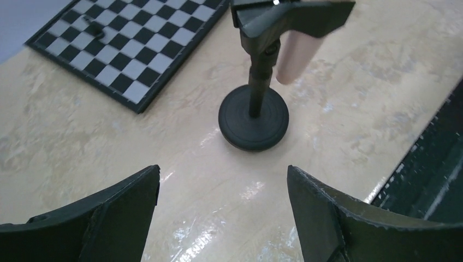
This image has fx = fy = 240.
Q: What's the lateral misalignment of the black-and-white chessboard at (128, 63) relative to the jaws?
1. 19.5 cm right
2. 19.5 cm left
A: 2. 19.5 cm left
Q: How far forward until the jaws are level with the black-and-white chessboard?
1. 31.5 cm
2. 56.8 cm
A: 1. 31.5 cm
